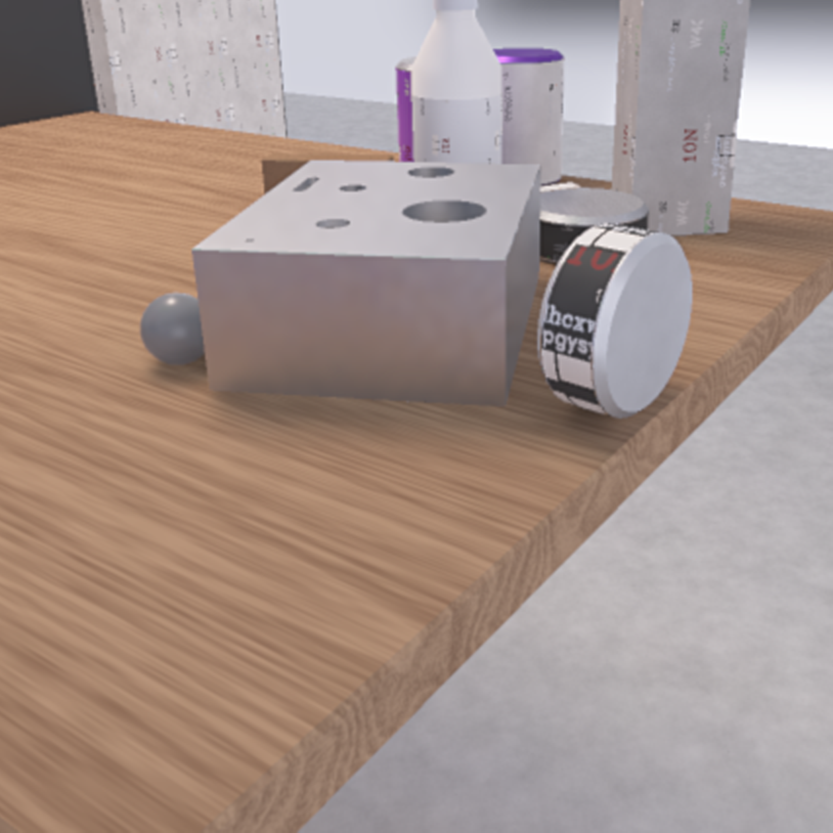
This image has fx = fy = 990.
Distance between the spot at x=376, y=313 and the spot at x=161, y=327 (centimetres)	11.7 centimeters
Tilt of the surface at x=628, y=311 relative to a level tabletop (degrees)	90 deg
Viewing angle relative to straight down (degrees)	63 deg
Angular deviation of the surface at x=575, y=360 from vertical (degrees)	6 deg
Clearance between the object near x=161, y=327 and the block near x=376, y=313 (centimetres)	0.9 centimeters
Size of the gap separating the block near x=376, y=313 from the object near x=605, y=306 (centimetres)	2.1 centimeters
